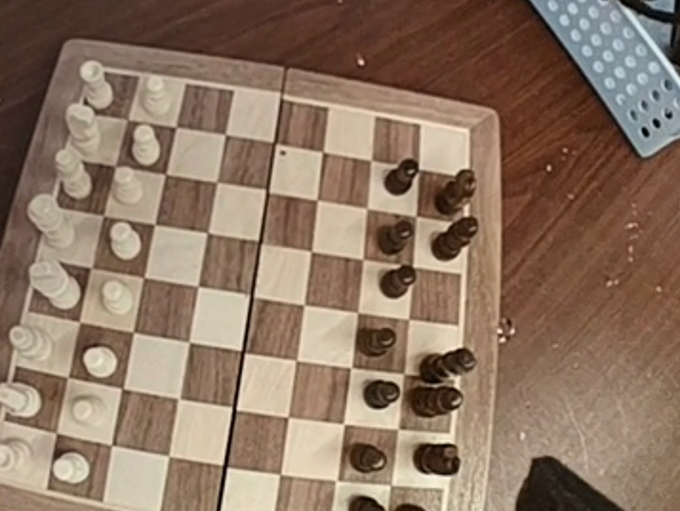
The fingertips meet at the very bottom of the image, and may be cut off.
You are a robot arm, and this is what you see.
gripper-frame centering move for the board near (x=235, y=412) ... 8mm to the left; 159mm down
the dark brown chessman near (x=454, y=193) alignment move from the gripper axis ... 112mm to the right; 67mm down
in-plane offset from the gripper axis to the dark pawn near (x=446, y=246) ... 108mm to the right; 94mm down
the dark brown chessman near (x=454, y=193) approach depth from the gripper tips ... 246mm
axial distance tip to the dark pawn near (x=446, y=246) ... 234mm
